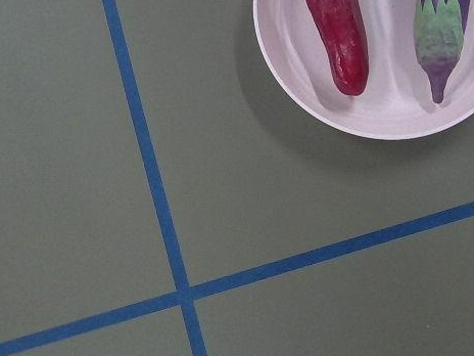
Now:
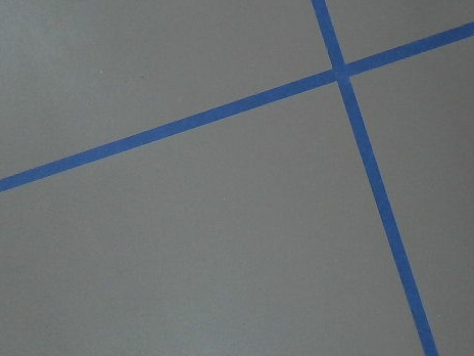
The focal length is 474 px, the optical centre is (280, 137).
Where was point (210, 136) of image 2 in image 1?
out of view
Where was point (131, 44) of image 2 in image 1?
out of view
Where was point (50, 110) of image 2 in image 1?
out of view
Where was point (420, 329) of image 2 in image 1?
out of view
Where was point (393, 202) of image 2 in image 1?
out of view
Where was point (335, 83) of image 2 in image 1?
[178, 307]
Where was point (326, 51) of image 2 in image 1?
[170, 272]
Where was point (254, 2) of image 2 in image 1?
[99, 217]
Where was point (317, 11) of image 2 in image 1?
[163, 230]
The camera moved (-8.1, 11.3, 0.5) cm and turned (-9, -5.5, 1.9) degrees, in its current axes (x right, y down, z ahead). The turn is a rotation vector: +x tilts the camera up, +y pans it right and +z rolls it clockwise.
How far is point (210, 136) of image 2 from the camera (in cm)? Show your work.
Match in image 1: out of view, so can't triangulate
Depth by eye ~ 38.1 cm
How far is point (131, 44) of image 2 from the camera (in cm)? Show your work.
Match in image 1: out of view, so can't triangulate
Depth by eye ~ 38.5 cm
